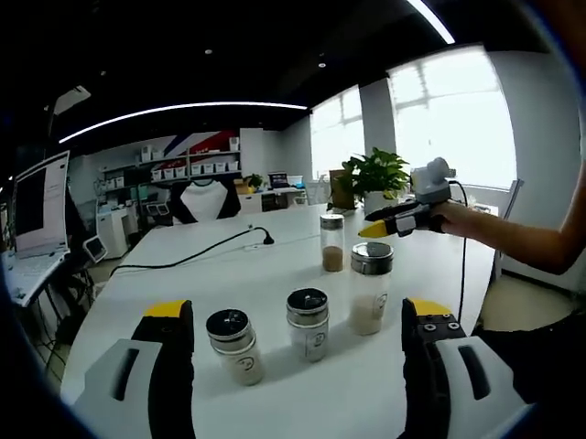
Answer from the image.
- measured depth of the white counter near (x=275, y=265) (meters): 0.46
- sensor-to-point at (x=438, y=167) distance (meters): 0.24
- Euclidean distance the white counter near (x=275, y=265) to the point at (x=305, y=80) (meters): 3.75
- depth of the point at (x=323, y=168) (meters): 4.04
- farther target (the point at (x=291, y=105), the point at (x=177, y=139)): point at (x=177, y=139)
- Distance (the point at (x=177, y=139), the point at (x=438, y=167)) (meters): 5.65
- depth reading for the point at (x=269, y=334) (meters): 0.24
- camera range to the point at (x=309, y=358) (meters): 0.18
